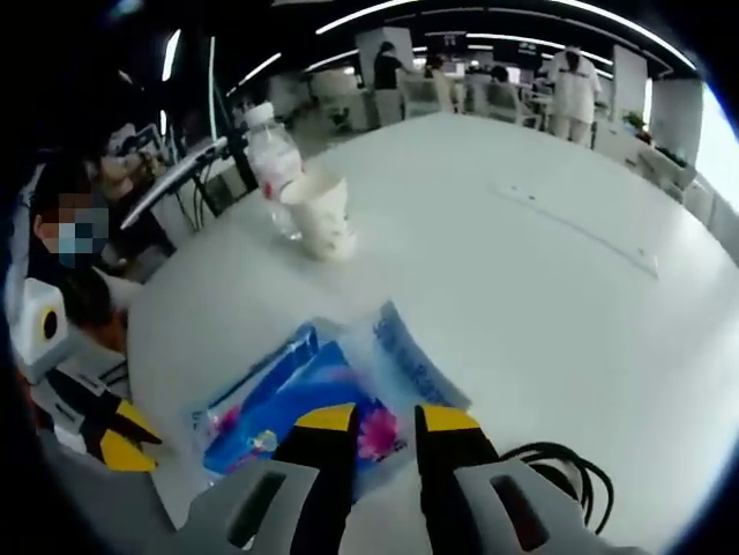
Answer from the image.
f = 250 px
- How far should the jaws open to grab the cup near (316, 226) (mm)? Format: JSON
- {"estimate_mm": 52}
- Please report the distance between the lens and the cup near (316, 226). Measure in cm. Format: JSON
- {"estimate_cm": 22.0}
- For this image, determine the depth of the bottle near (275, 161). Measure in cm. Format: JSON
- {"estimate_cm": 21.8}
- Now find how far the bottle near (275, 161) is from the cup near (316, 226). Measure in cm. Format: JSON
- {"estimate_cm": 9.3}
